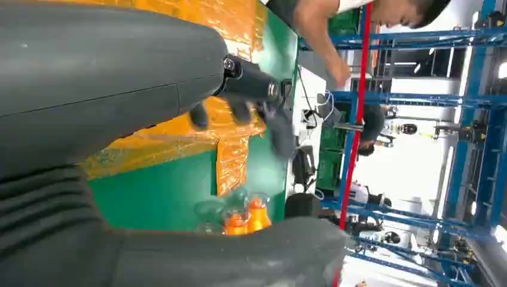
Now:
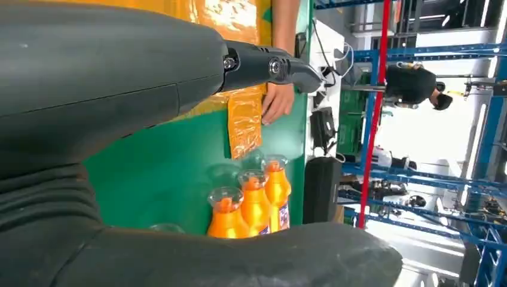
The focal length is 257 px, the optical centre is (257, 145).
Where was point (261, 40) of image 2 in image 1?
hidden
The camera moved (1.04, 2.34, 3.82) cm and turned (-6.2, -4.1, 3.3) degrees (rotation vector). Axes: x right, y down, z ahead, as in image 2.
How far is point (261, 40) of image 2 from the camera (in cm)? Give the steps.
Match in image 1: hidden, so can't triangulate
Estimated depth ≈ 57.3 cm
